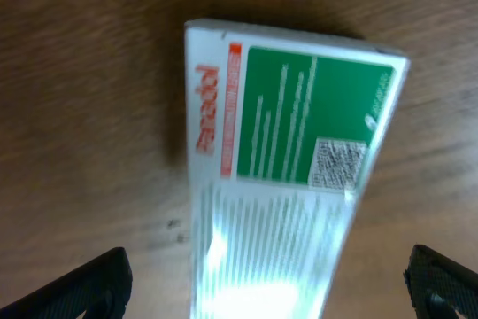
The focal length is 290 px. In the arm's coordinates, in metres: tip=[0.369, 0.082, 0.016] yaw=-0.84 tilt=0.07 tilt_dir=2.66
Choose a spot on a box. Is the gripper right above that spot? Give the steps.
Box: pixel (293, 89)
Where the gripper would land: (269, 262)
Gap right in the picture ≈ 0.006 m
Gap up in the picture ≈ 0.056 m
Picture right, in the arm's axes = (cos(yaw), sin(yaw)) = (cos(-0.84), sin(-0.84)) = (0.667, -0.745)
Picture up, in the arm's axes = (-sin(yaw), cos(yaw)) = (0.745, 0.667)
Move = gap right · picture right + gap up · picture up = 0.006 · (0.667, -0.745) + 0.056 · (0.745, 0.667) = (0.046, 0.033) m
Goal = tip + move = (0.369, 0.082) + (0.046, 0.033) = (0.415, 0.115) m
Distance to move = √(0.046² + 0.033²) = 0.057 m
Lined up (within 0.02 m)? 0.057 ≥ 0.02, so no
